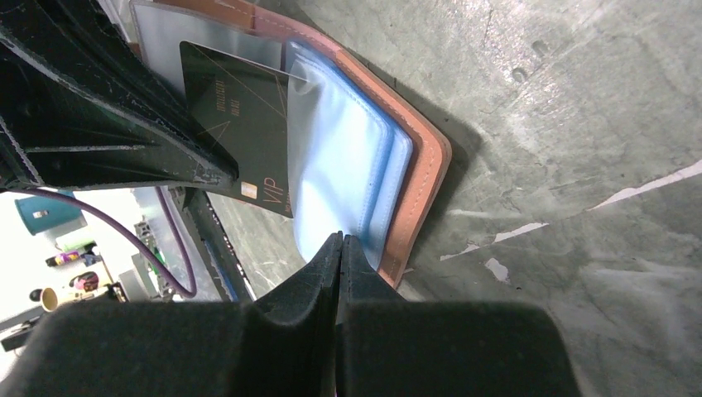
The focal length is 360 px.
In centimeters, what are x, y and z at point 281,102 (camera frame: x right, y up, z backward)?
(-3.2, 3.9, -14.9)

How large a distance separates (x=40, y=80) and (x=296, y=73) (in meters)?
0.10

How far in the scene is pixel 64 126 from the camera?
0.493 ft

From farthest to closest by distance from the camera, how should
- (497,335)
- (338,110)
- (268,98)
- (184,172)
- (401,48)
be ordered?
(184,172), (268,98), (338,110), (401,48), (497,335)

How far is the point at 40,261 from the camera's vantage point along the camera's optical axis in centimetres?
215.6

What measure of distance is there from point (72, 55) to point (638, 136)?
0.567ft

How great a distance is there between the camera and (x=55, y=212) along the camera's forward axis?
218.9cm

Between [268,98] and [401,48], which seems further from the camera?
[268,98]

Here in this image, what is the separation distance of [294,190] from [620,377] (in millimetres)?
137

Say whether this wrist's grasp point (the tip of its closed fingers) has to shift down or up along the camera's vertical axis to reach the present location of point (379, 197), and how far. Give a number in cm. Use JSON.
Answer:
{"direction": "up", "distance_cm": 1.9}

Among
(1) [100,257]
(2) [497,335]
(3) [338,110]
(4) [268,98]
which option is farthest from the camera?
(1) [100,257]

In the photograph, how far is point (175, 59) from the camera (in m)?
0.15

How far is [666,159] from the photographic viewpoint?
0.07 m

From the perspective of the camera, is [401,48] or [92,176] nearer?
[401,48]

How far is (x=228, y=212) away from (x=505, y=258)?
0.24m

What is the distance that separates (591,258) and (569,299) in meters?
0.01

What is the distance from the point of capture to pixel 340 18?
0.401 feet

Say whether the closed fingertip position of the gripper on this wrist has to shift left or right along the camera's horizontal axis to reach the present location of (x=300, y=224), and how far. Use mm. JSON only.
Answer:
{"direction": "left", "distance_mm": 22}

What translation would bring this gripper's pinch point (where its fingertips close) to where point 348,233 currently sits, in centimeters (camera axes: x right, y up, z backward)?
(0.2, 0.4, 0.4)

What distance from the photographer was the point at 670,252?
73 millimetres

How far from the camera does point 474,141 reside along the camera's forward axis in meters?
0.10

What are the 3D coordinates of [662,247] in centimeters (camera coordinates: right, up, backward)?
(6.4, -1.1, -7.4)

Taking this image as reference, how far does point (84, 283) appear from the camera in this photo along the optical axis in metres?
2.11

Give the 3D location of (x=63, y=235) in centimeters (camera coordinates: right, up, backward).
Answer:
(-184.0, -24.0, -222.2)

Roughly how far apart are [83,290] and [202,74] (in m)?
2.58

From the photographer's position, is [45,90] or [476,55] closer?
[476,55]

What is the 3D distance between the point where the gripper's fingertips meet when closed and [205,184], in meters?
0.08
